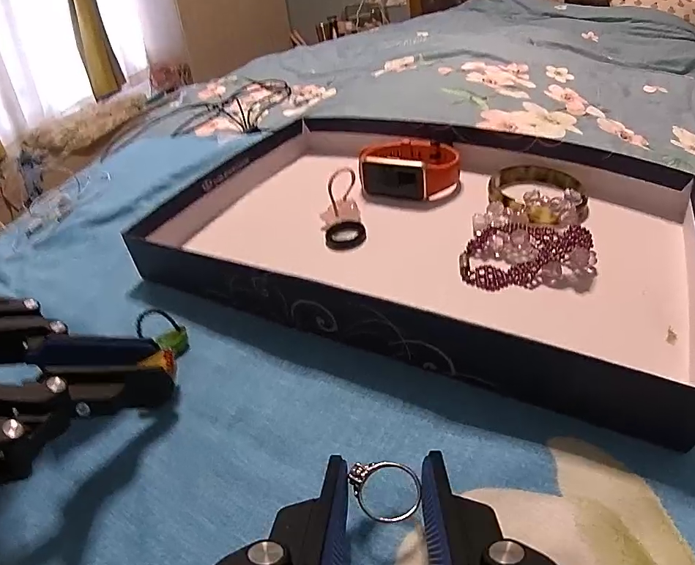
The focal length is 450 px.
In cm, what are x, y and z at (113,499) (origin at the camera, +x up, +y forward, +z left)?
(-7.9, 14.2, 9.3)

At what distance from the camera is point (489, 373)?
14.9 cm

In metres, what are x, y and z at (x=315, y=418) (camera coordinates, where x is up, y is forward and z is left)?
(-0.049, 0.160, 0.012)

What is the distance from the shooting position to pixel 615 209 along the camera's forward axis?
0.242 meters

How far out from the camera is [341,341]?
186mm

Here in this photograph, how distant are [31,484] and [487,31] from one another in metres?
1.591

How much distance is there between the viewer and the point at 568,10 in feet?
4.750

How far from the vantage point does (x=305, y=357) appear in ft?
0.606

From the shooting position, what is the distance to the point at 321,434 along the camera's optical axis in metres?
0.153

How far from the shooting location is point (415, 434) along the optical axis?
146mm

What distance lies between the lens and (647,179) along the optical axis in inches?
9.17

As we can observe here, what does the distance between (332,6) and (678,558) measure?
299.3cm

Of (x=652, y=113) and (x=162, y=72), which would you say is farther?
(x=162, y=72)

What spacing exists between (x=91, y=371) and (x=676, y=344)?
0.781 ft

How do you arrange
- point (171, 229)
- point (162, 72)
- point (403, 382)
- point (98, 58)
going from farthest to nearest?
point (162, 72), point (98, 58), point (171, 229), point (403, 382)

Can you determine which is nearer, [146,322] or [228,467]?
[228,467]

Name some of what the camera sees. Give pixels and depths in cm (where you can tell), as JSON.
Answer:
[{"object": "silver ring", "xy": [392, 494]}, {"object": "dark blue tray", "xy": [453, 366], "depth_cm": 15.7}]

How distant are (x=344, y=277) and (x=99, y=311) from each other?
5.91 inches
